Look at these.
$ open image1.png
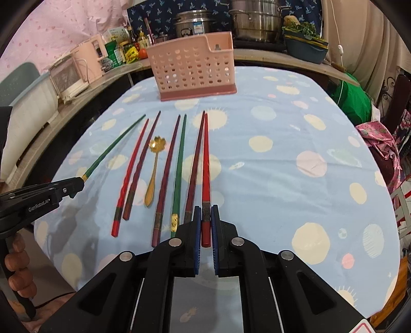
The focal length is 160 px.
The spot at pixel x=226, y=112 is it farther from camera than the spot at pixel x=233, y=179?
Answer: Yes.
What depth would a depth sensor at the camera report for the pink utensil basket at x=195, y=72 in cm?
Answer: 29.0 cm.
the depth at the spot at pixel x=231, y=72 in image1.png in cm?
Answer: 29.2 cm.
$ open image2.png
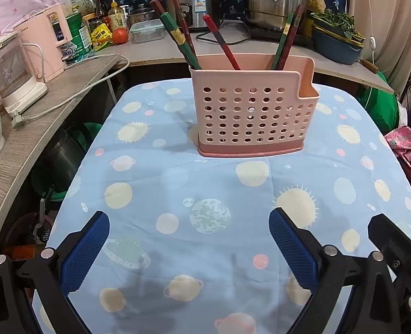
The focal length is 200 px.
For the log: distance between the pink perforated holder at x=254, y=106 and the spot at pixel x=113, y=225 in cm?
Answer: 24.9 cm.
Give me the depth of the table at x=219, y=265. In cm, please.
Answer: 21.1 cm.
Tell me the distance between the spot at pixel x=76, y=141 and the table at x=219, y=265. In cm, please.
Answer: 56.1 cm.
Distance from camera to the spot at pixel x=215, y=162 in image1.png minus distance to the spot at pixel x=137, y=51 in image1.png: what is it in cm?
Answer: -54.6 cm.
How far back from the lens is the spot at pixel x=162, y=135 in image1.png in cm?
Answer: 26.2 cm.
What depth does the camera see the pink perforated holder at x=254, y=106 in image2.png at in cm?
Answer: 24.1 cm.
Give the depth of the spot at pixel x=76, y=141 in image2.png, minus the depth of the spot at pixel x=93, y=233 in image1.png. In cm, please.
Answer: 35.8 cm.
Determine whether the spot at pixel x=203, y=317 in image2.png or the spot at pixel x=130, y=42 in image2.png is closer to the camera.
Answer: The spot at pixel x=203, y=317 in image2.png.
